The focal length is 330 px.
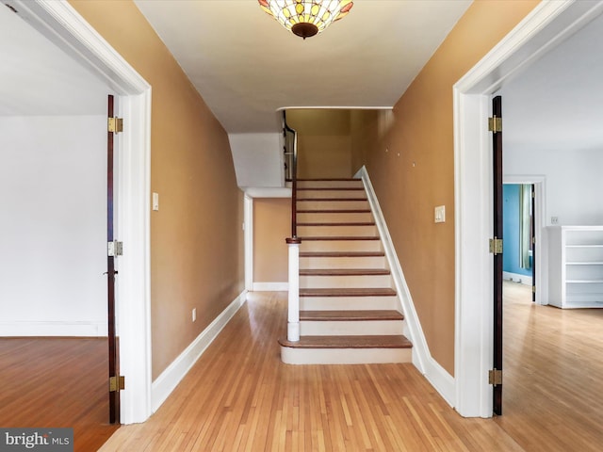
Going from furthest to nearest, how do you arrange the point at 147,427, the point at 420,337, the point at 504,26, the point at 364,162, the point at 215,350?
the point at 364,162, the point at 215,350, the point at 420,337, the point at 147,427, the point at 504,26

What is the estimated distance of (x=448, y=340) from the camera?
212 cm

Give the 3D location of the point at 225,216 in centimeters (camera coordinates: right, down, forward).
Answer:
(-95, -12, 408)

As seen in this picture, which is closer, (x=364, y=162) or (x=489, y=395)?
(x=489, y=395)

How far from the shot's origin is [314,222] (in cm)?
449

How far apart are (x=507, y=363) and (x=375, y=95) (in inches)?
103

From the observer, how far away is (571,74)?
2.68m

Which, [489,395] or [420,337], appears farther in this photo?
[420,337]

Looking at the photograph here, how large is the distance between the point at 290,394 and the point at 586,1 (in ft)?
8.09

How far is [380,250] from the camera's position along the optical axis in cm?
386

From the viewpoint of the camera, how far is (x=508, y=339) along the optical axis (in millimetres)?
3418

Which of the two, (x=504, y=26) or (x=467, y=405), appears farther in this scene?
(x=467, y=405)

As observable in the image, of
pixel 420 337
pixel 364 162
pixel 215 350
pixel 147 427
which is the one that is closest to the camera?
pixel 147 427

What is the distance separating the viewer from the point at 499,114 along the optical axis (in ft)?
6.44

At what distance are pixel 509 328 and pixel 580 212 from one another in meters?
2.78

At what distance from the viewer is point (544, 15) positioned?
1.29m

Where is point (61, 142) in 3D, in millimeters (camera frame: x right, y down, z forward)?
(-2604, -905, 3541)

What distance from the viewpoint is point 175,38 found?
81.8 inches

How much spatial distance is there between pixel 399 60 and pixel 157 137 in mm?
1776

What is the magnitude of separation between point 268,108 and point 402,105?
1.28m

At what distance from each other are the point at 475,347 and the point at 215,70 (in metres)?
2.60

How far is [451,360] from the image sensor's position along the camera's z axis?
6.84ft

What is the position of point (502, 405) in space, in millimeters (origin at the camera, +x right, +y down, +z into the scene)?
(1279, 1142, 2074)
